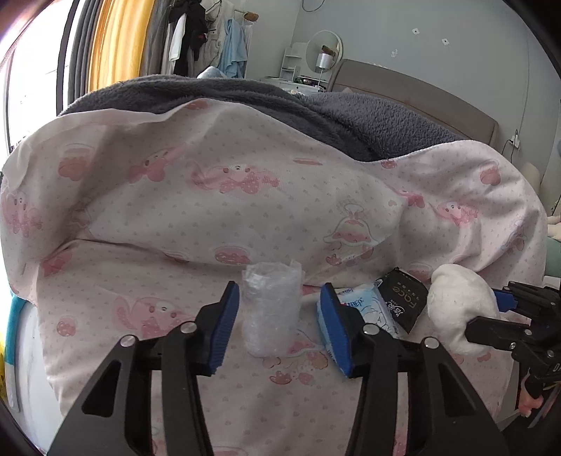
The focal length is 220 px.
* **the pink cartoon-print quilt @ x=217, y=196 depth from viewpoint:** 16.9 centimetres
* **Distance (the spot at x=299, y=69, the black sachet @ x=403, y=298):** 258.1 centimetres
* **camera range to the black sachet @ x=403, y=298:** 17.4 centimetres
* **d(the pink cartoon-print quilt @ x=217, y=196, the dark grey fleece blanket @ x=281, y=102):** 18.0 centimetres
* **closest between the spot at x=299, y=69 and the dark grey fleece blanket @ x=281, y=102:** the dark grey fleece blanket @ x=281, y=102
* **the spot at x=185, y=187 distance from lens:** 17.0 centimetres
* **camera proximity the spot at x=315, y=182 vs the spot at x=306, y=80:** the spot at x=315, y=182
